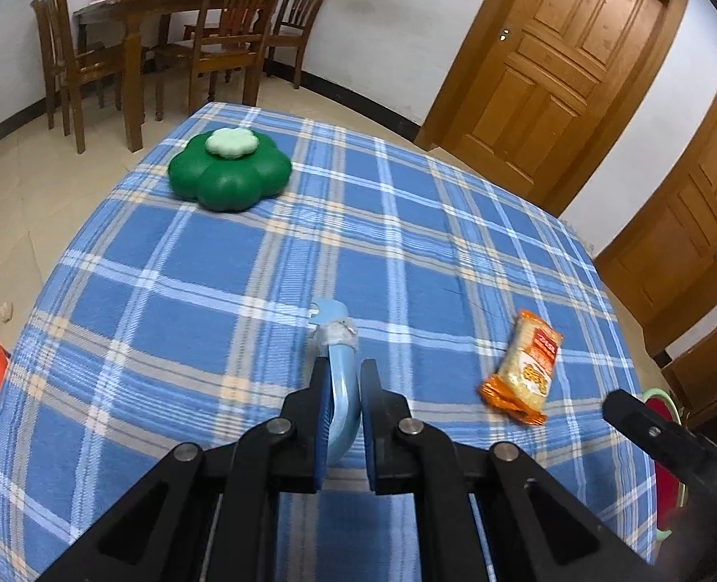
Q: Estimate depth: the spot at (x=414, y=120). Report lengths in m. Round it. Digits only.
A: 1.69
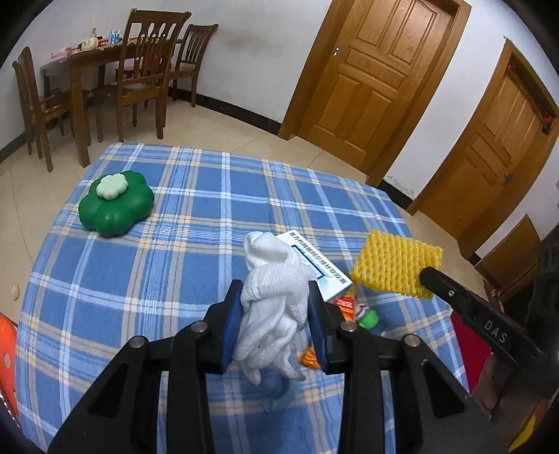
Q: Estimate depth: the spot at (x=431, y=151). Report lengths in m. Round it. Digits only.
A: 1.29
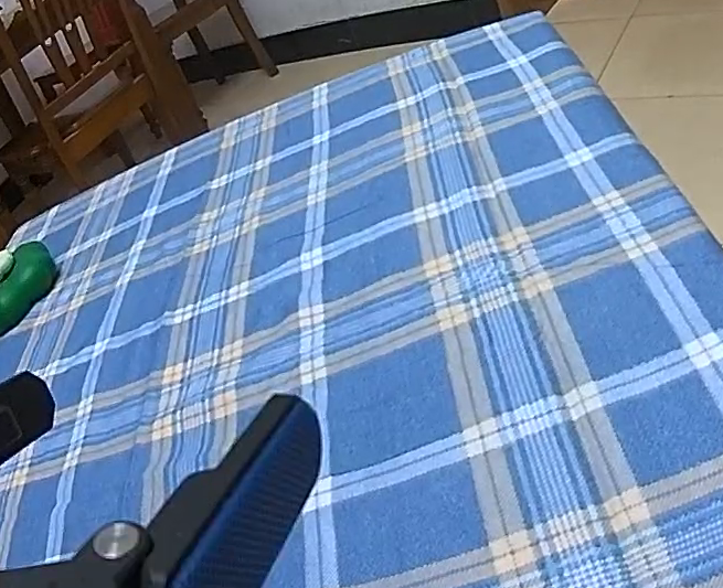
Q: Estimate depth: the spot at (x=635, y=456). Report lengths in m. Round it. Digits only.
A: 0.20
